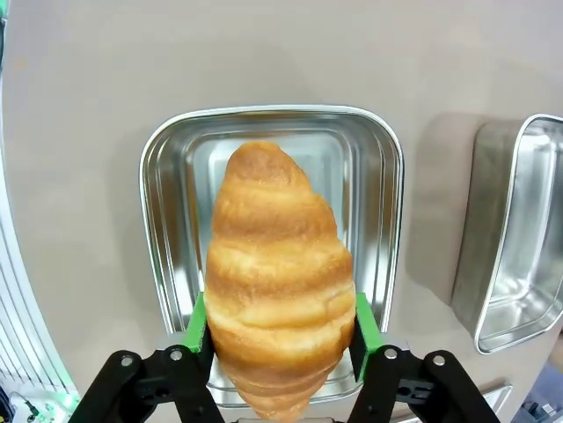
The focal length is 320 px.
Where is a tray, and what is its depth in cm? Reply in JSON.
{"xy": [347, 150], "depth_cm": 19.5}
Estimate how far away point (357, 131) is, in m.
0.17
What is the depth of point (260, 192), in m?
0.11
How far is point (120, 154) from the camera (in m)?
0.19
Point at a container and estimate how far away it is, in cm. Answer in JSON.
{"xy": [507, 300], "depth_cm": 24.7}
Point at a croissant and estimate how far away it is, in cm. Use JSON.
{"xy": [280, 297], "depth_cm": 10.5}
